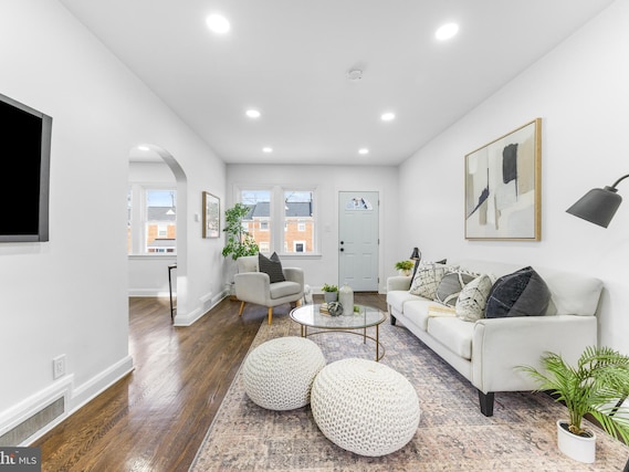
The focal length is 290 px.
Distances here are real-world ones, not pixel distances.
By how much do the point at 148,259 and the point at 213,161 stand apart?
89.1 inches

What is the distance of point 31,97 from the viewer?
1.62m

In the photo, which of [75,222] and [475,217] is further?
[475,217]

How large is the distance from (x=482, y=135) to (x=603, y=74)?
120cm

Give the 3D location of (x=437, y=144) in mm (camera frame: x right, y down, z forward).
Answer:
(1704, -1270, 4049)

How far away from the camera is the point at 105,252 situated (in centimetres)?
221

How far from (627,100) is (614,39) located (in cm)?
40

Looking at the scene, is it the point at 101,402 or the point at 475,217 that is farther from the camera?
the point at 475,217

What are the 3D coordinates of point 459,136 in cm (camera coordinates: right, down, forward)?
(173, -118, 347)

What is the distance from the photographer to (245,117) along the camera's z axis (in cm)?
345

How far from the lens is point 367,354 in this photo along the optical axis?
2765mm

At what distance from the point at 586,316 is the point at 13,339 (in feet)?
10.7

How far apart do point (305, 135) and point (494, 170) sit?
7.75ft

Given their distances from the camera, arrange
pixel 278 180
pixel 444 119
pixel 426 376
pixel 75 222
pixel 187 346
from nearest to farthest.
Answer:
pixel 75 222
pixel 426 376
pixel 187 346
pixel 444 119
pixel 278 180

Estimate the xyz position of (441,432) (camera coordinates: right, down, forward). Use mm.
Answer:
(723, 1116, 1660)

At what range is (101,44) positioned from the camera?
2142mm

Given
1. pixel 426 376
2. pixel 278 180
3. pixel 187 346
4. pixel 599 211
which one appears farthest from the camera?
pixel 278 180

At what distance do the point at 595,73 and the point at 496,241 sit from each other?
4.78ft

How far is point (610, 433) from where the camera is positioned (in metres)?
1.49

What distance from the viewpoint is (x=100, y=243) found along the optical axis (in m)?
2.16

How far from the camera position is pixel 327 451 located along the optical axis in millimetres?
1518

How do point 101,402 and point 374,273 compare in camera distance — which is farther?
point 374,273

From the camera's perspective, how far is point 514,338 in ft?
5.86
